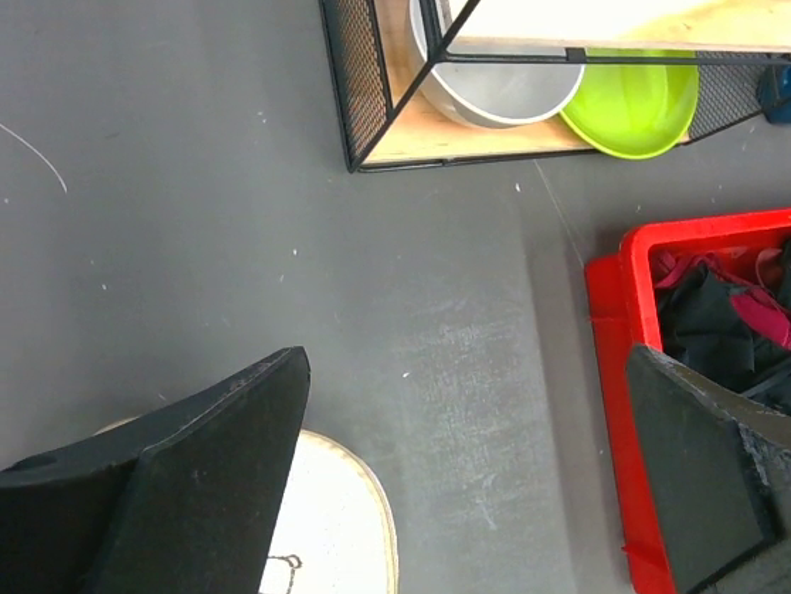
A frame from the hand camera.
What is the current distance between the fingertips and the green plate located at 631,111? (Unit: m) Reply in plain English.
I estimate 0.357 metres.
Would a 0.14 metres advance of the TCP along its approach vector fall short of the white bowl located at 492,97? (yes/no)
Yes.
What is the lateral distance, with direction, from the gripper tips to the white bowl located at 492,97? (Unit: m) Reply in plain English.
Maybe 0.018 metres to the right.
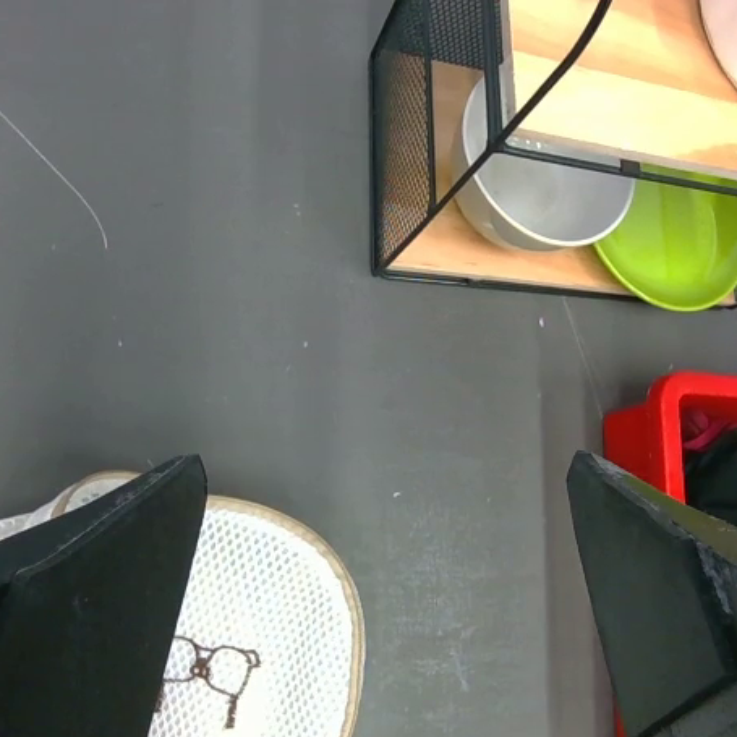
What is the current distance between the fingertips and the white bowl located at 523,203? (Unit: m) Reply in plain English.
I estimate 0.317 metres.
Would a 0.63 metres advance of the TCP along its approach vector fall short of the green plate located at 679,250? (yes/no)
No.
What is the lateral distance, with direction, from the gripper tips to the green plate located at 679,250? (Unit: m) Reply in plain English.
Maybe 0.220 metres to the right.
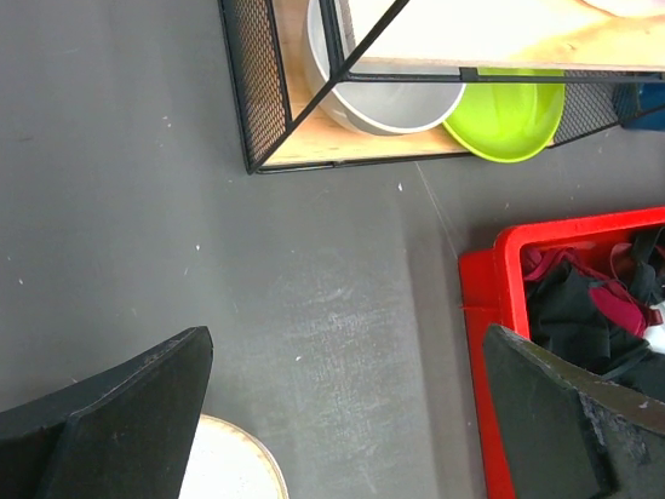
What is the current distance between the fingertips and the green plate located at 503,122? (Unit: m) Reply in plain English.
I estimate 0.336 metres.
Would a 0.11 metres advance of the TCP along its approach vector fall short of the white bowl located at 401,101? (yes/no)
Yes.
What is the lateral distance, with direction, from the gripper tips to the white bowl located at 401,101? (Unit: m) Reply in plain English.
Maybe 0.039 metres to the right.
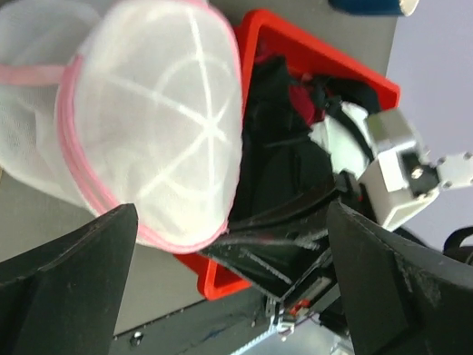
What is the current distance between the fingertips and the laundry bag located at 107,92? (Unit: m) Reply in plain English.
I estimate 0.090 metres.
